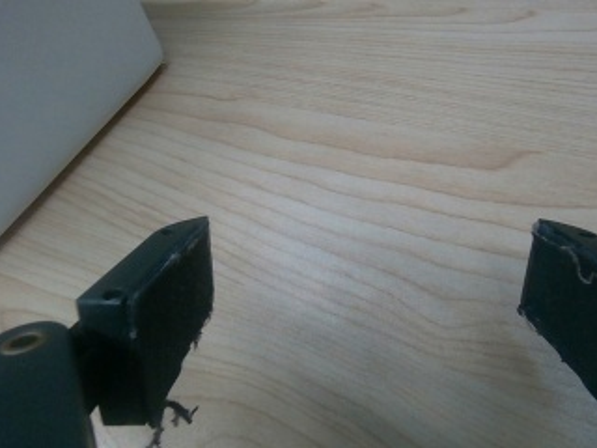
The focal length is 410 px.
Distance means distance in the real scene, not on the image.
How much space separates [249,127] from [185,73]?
0.230ft

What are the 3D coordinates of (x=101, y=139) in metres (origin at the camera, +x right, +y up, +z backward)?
(-0.097, 0.042, -0.208)

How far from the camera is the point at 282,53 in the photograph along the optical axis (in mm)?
219

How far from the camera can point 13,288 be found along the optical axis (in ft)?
0.53

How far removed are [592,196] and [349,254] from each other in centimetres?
8.1

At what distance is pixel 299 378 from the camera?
0.371 ft

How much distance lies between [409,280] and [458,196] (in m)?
0.04

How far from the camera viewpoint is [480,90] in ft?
0.54

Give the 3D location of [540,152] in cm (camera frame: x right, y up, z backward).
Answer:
(8.7, 2.6, -13.9)

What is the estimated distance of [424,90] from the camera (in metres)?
0.17

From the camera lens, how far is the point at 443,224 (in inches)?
5.17

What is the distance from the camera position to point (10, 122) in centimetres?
16.8

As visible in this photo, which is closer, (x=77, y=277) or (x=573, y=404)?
(x=573, y=404)

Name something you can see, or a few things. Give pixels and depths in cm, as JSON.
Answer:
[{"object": "white box", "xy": [21, 112], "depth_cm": 17.1}]

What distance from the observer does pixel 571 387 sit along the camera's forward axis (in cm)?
9.5

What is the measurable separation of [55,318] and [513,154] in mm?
173

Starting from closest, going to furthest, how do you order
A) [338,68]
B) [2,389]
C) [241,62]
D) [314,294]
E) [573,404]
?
1. [2,389]
2. [573,404]
3. [314,294]
4. [338,68]
5. [241,62]

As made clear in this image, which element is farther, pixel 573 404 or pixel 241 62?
pixel 241 62
